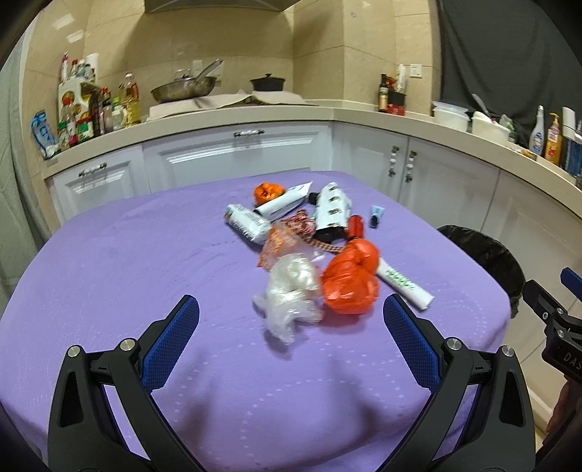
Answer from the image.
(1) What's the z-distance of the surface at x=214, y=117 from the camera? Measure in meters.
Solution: 0.670m.
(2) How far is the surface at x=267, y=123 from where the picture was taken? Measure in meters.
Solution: 0.791m.
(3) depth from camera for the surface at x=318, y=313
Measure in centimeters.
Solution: 18.0cm.
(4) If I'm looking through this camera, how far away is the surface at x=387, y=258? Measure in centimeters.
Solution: 26.1cm.
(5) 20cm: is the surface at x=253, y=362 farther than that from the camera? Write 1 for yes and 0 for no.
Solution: 0
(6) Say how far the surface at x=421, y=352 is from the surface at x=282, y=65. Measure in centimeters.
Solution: 160.1cm.
